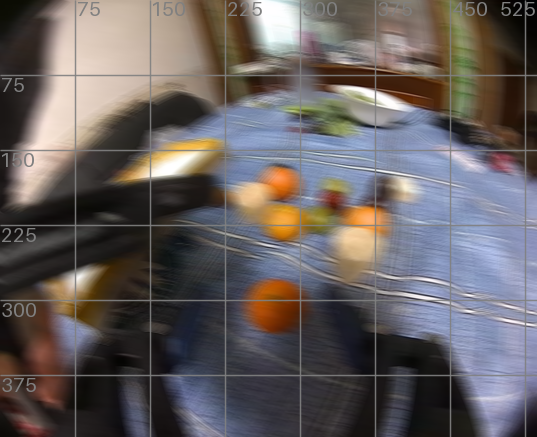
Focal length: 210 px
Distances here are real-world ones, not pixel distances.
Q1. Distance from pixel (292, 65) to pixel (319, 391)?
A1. 53.5 cm

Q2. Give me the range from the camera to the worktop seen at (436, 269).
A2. 12.0 cm

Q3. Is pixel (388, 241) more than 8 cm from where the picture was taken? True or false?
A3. true

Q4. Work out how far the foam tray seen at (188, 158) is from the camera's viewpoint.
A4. 31.9 cm

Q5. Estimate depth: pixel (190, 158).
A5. 31.8 cm

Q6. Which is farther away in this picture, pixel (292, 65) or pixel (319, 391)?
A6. pixel (292, 65)

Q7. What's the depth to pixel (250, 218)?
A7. 19.2 cm

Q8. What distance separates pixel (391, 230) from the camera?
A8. 16.1 cm

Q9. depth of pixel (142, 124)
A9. 91.6 cm

